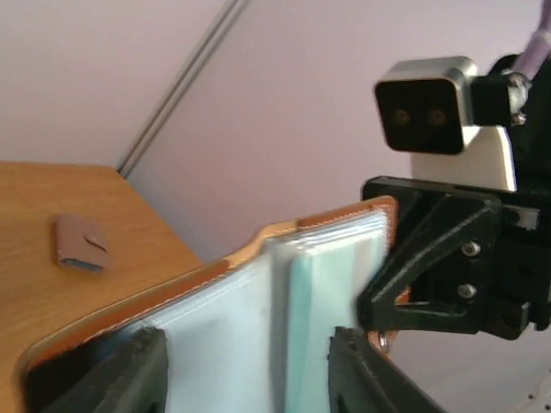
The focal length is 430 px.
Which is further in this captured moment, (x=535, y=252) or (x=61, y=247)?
(x=61, y=247)

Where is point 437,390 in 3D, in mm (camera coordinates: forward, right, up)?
(798, 293, -333)

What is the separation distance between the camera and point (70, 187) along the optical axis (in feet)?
2.513

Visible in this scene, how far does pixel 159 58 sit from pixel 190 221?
34.4cm

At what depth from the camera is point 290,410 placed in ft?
0.489

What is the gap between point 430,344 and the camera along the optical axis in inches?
31.33

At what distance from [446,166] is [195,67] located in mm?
761

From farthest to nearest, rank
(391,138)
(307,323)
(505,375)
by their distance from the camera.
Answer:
(505,375), (391,138), (307,323)

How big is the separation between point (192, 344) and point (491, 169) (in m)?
0.176

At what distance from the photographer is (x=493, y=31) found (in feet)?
2.359

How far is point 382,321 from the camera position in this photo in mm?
175

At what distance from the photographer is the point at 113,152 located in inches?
36.07

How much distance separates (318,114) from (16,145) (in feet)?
1.788

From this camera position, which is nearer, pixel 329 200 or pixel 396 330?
pixel 396 330

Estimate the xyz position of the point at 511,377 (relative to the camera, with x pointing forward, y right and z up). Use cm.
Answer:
(75.7, 39.9, -29.1)

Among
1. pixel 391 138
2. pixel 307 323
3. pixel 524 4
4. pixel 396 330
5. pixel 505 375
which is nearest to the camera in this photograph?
pixel 307 323

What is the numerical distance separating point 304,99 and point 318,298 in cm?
72.7

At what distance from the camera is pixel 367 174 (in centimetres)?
80.8

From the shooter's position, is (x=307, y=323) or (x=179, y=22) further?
(x=179, y=22)

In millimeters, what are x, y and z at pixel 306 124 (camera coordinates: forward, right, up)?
(839, 60, 161)

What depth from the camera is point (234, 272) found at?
12.6 centimetres

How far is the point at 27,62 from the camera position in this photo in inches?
24.01

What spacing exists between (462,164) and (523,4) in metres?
0.637
